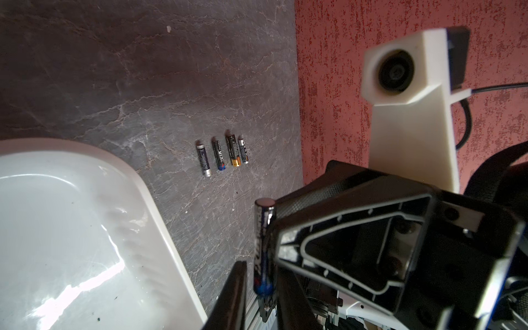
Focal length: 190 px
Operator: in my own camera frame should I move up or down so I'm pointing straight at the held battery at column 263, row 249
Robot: up
